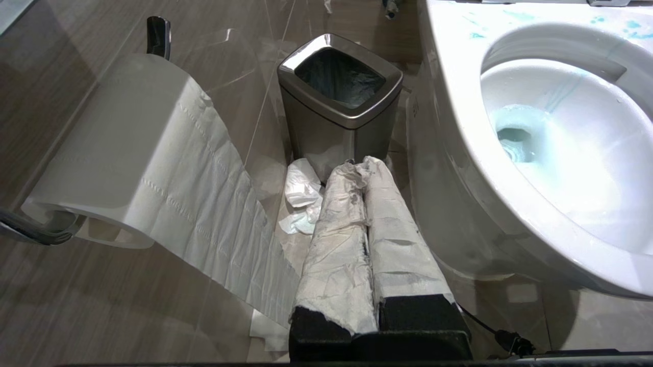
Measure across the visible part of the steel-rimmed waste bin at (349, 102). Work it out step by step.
Actual span ≈ 24.3 cm
Edges: (285, 115), (399, 93)
Span in pixels = √((399 - 285)² + (115 - 93)²) = 116 px
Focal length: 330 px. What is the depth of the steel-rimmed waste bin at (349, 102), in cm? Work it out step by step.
Depth = focal length · actual span / span in pixels = 330 · 24.3 / 116 = 69.1 cm
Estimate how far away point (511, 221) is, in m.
0.369
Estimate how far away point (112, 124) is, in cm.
17.2
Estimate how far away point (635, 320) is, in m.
0.696
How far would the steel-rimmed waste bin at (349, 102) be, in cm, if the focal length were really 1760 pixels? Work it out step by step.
Depth = focal length · actual span / span in pixels = 1760 · 24.3 / 116 = 368.7 cm
